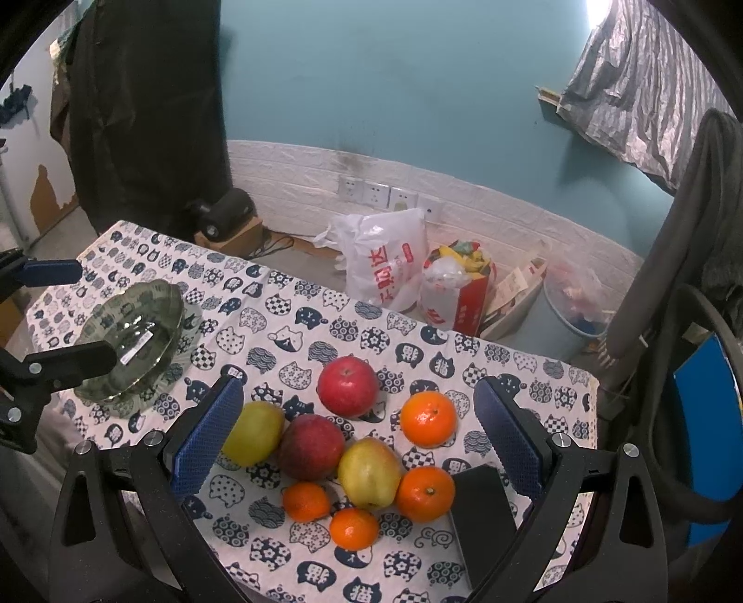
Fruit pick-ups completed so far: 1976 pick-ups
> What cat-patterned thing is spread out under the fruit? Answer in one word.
Tablecloth
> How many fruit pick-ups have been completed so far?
So far, 1976 pick-ups have been completed.
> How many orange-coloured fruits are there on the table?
Four orange fruits
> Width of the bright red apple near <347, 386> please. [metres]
0.070 m
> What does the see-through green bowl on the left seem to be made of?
It seems to be made of glass or clear plastic.
